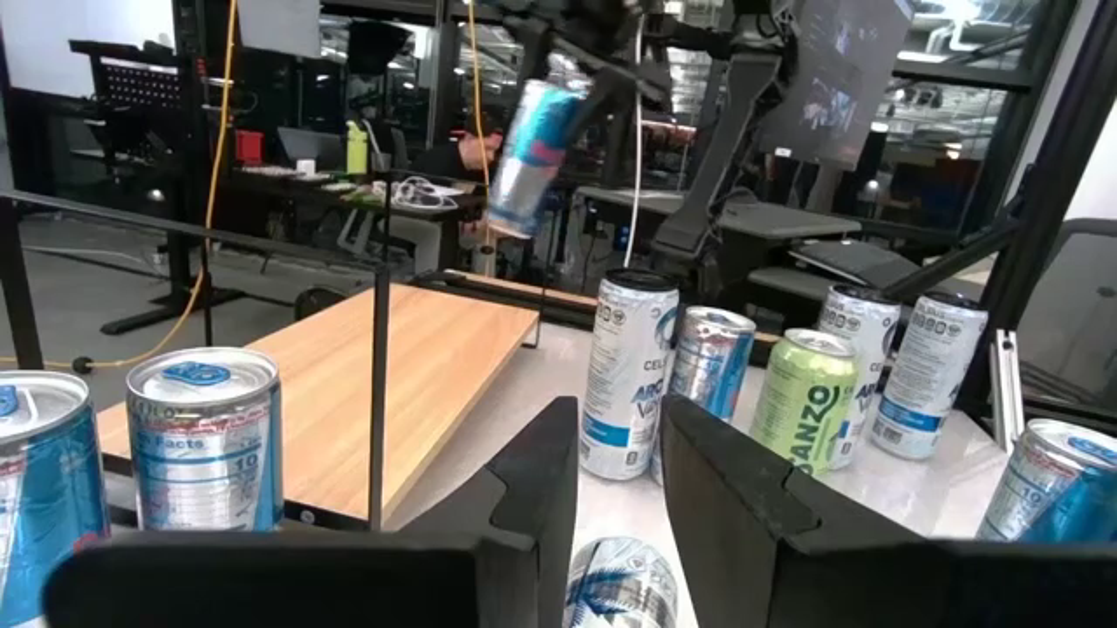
direction to move the silver can at (637, 297) to reach the green can at (812, 363), left or right: right
Considering only the image's vertical axis, the way the green can at (812, 363) lies from the silver-topped can at (622, 590) is up.
Along the image's vertical axis, the silver-topped can at (622, 590) is displaced from the silver can at (637, 297) in this direction: down.
versus the silver-topped can at (622, 590), the green can at (812, 363) in camera depth: farther
Compared with the silver can at (637, 297), the silver-topped can at (622, 590) is, in distance from the camera, closer.
Moving the silver-topped can at (622, 590) over to the green can at (812, 363) requires a horizontal shift in the frame to the right.
